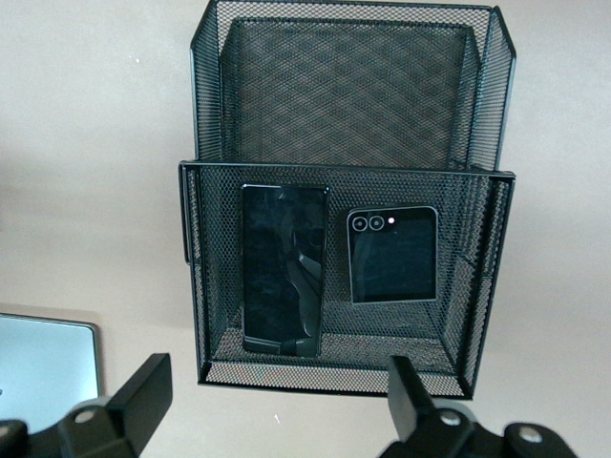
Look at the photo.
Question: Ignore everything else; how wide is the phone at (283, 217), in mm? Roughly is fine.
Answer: Approximately 66 millimetres.

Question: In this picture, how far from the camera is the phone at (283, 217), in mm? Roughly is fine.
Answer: Approximately 298 millimetres.

